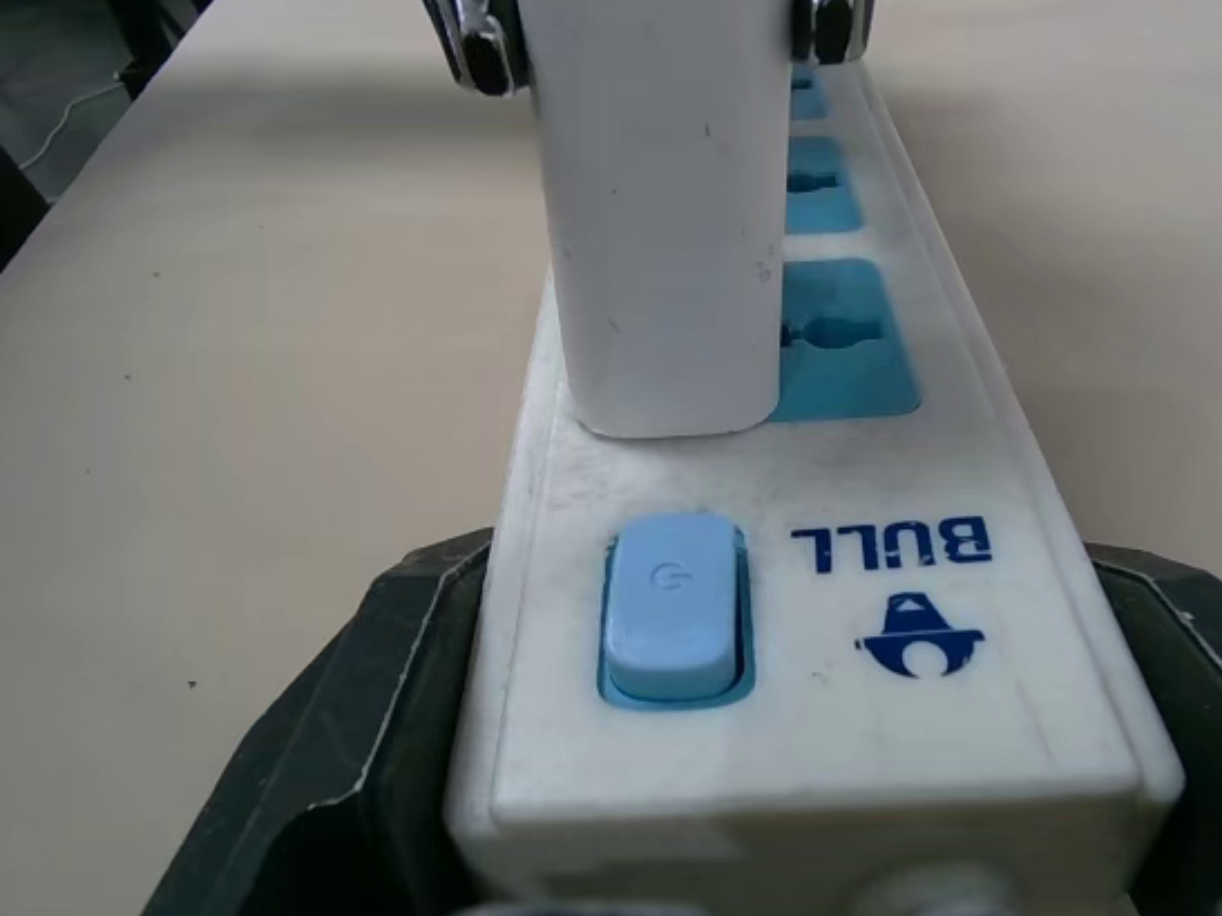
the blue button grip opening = 1 cm
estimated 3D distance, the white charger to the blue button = 3 cm
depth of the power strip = 7 cm
